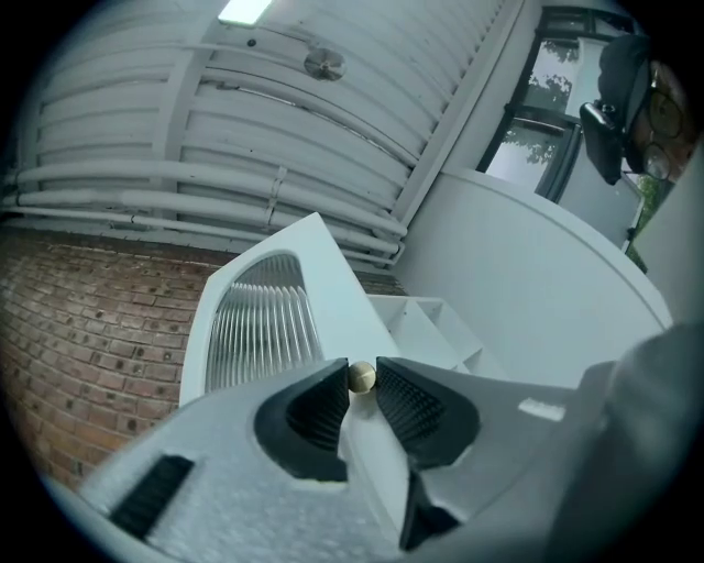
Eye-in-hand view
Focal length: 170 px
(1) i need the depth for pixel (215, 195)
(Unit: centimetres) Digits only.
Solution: 85.6
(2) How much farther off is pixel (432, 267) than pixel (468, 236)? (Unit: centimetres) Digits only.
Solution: 23.6
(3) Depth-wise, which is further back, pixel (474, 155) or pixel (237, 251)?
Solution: pixel (474, 155)
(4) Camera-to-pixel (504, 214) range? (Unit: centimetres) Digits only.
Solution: 81.5
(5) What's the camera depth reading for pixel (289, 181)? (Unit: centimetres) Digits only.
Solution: 106.8
